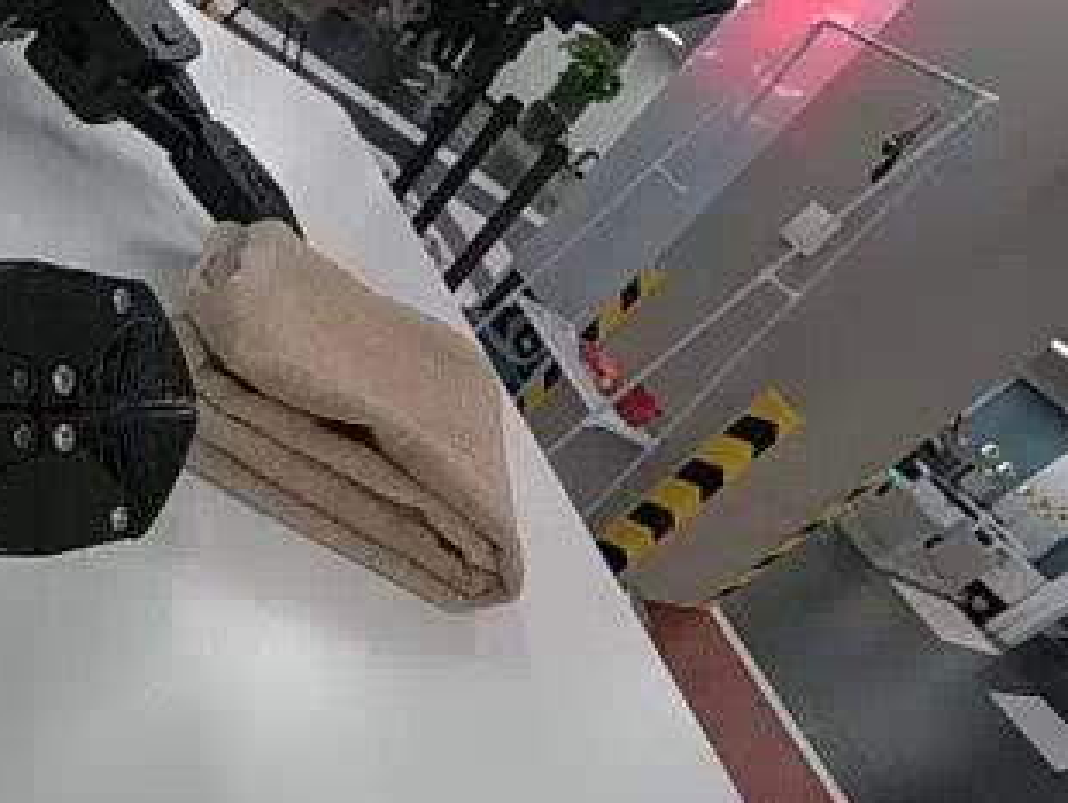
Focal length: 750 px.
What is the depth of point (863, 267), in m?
1.91
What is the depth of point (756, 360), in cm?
205.3
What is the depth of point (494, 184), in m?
6.90
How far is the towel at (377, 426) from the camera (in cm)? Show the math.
Actual size ≈ 16.7 cm
Edge pixels: (179, 315), (512, 503)
Apparent size = √((512 − 179)² + (503 − 315)²) = 382 px
Distance from the camera = focal length × actual size ÷ apparent size = 750 × 16.7 ÷ 382 = 32.8 cm
